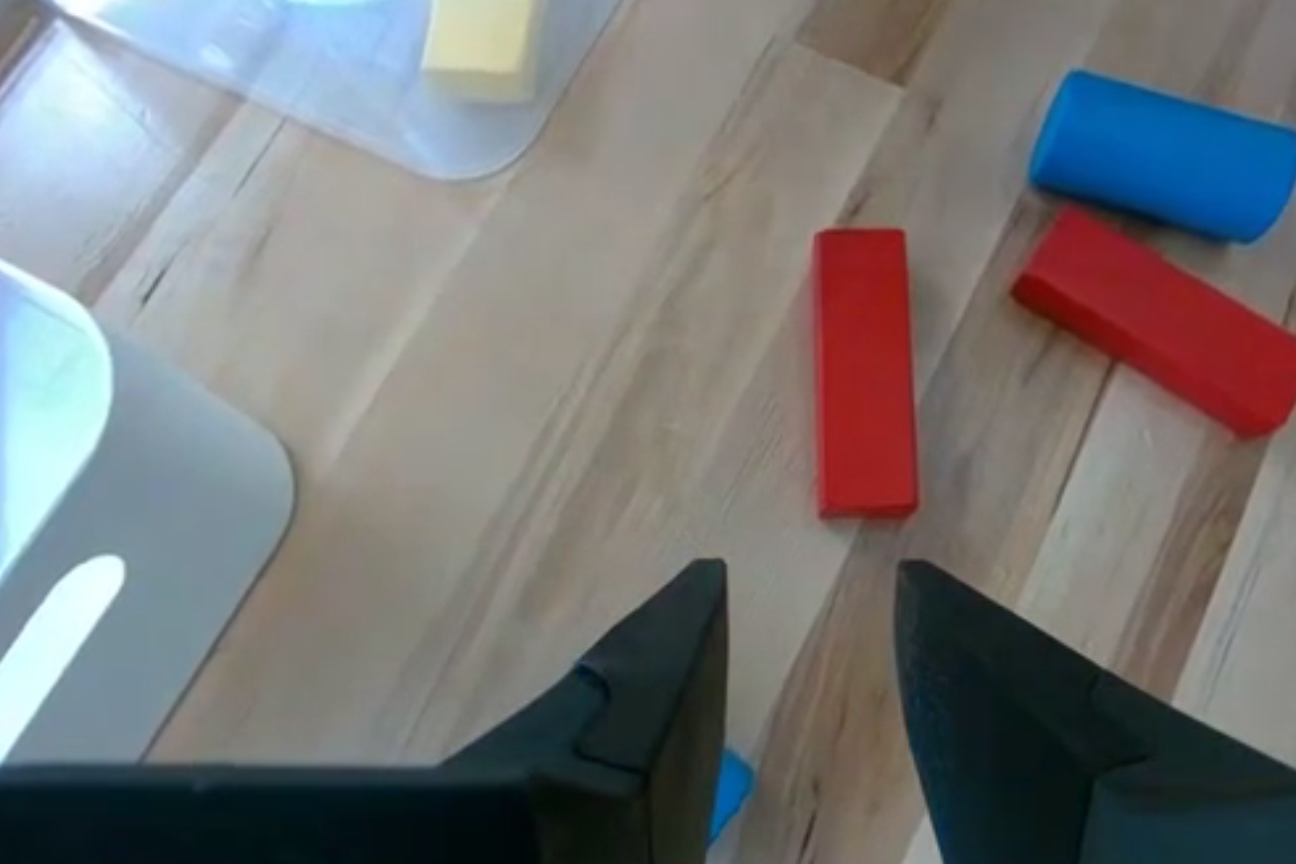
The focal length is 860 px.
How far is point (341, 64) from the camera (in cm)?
20.9
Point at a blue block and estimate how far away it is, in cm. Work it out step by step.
Pixel: (1147, 154)
Edge pixels: (1044, 125), (1288, 192)
Size in pixels = sqrt((1288 - 1044)**2 + (192 - 125)**2) = 253 px
Real size ~ 6.4 cm
Depth = focal length * real size / size in pixels = 860 * 6.4 / 253 = 21.8 cm
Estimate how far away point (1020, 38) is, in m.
0.26
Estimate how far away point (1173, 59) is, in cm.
25.6
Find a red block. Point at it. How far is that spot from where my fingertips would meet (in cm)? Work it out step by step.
Where the fingertips would meet: pixel (825, 604), depth ~ 11.0 cm
Red block: pixel (1218, 354), depth ~ 22.0 cm
Ahead = object depth - fingertip depth = 22.0 - 11.0 = 11.0 cm
Right of the fingertips ~ 11.2 cm
Down from the fingertips ~ -4.5 cm
Total distance = sqrt(ahead**2 + right**2 + down**2) = sqrt(11.0**2 + 11.2**2 + (-4.5)**2) = 16.3 cm
